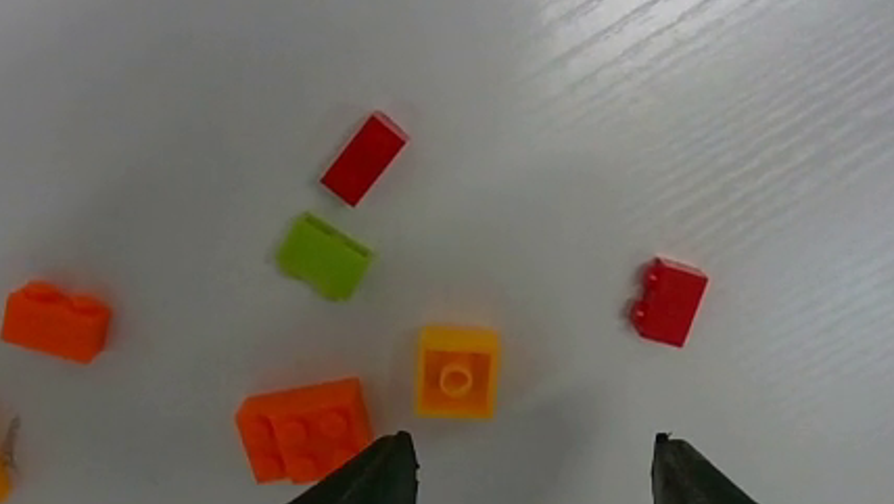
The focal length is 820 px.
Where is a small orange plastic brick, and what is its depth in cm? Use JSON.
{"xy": [61, 325], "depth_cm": 15.4}
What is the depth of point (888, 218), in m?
0.172
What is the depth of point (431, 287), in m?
0.166
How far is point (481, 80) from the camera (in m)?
0.153
